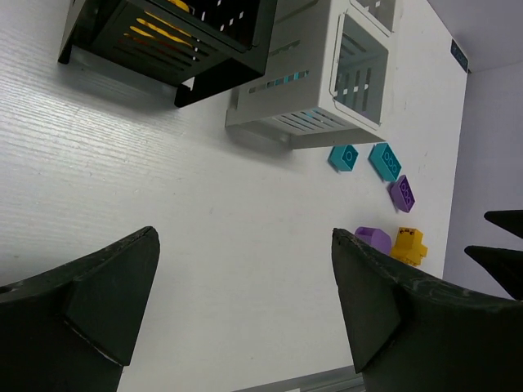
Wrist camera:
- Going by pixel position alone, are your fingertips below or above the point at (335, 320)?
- above
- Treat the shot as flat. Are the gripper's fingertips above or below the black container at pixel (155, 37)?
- below
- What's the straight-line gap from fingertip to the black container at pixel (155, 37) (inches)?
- 5.9 in
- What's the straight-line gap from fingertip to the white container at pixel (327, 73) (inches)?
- 6.6 in
